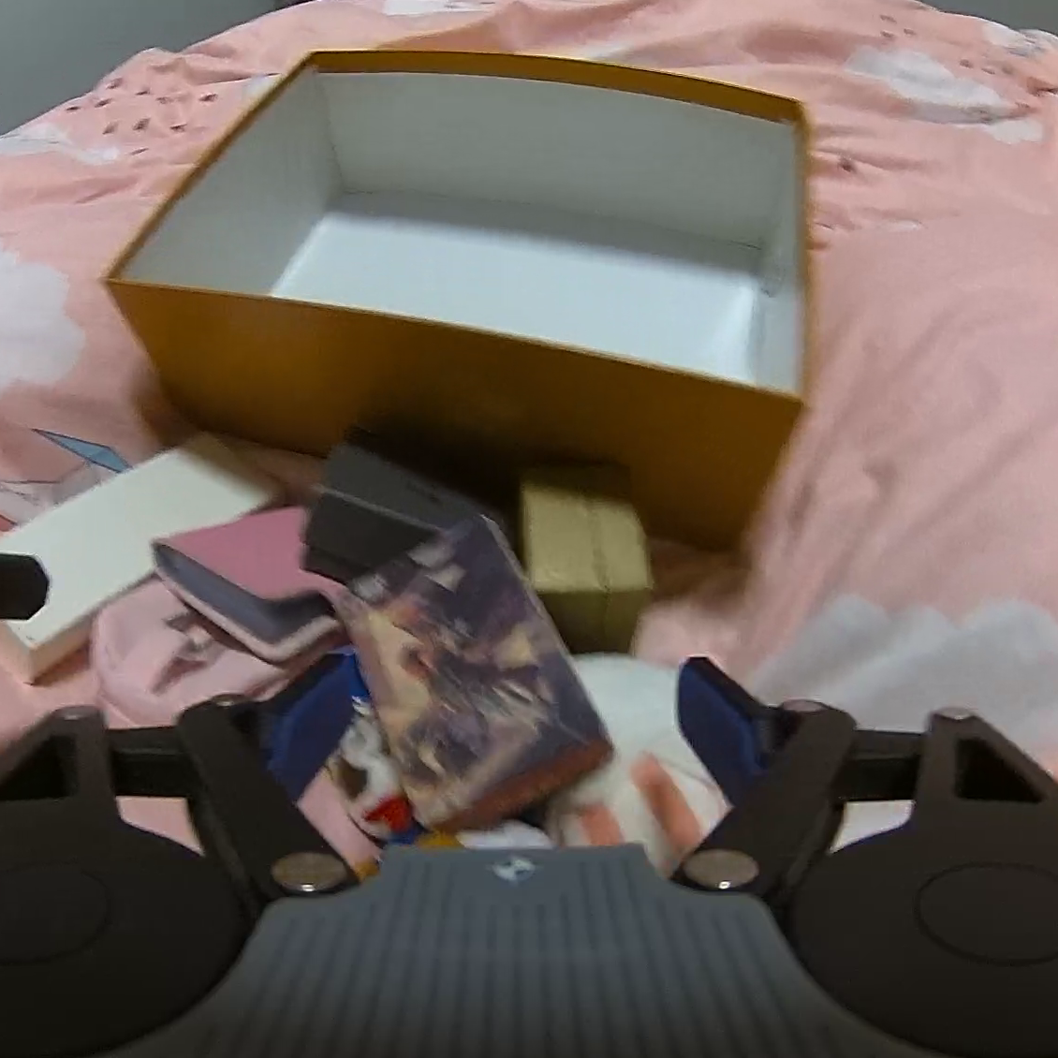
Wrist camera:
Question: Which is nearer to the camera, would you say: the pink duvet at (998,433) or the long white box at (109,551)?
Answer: the pink duvet

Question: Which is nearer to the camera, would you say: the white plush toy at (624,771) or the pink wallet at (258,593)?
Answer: the white plush toy

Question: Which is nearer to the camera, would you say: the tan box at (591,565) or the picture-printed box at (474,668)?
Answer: the picture-printed box

